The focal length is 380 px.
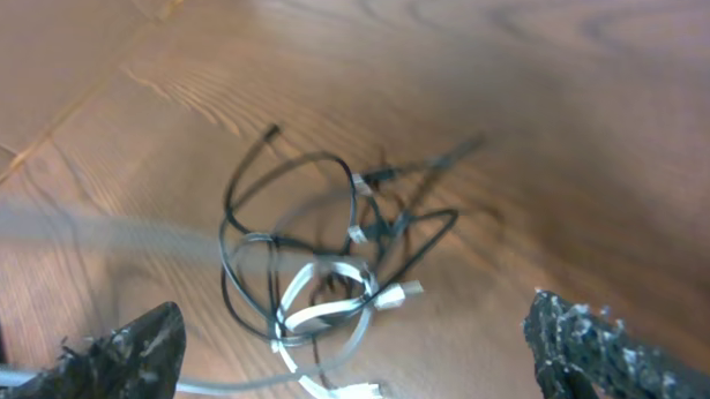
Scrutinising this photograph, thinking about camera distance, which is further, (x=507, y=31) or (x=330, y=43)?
(x=330, y=43)

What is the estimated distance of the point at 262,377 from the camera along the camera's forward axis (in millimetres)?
294

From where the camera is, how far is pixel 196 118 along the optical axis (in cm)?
52.6

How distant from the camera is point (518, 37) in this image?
0.362 m

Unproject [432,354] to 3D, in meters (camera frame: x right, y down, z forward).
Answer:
(0.052, 0.105, 0.254)

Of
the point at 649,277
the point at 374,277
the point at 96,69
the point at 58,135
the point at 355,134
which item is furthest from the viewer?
the point at 96,69

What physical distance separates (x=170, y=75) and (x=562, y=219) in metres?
0.632

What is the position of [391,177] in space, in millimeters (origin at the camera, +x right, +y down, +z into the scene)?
(33, -20, 340)

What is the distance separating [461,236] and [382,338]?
9.6 cm

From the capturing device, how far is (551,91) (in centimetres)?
31.8

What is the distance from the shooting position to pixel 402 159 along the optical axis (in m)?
0.345

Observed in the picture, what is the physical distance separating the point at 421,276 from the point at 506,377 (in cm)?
8.6

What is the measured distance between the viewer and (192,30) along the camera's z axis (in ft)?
2.255

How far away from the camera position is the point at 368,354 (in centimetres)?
27.1

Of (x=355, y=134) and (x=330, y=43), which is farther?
(x=330, y=43)

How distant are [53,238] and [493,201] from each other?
0.592 meters

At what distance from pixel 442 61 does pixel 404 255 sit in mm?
212

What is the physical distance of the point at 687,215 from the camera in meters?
0.236

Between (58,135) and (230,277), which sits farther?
(58,135)

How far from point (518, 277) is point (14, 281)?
2.118ft

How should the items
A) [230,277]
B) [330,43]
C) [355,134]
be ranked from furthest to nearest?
1. [330,43]
2. [355,134]
3. [230,277]

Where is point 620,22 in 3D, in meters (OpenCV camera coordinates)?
(0.228, -0.152, 0.325)

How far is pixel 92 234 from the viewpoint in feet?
1.604
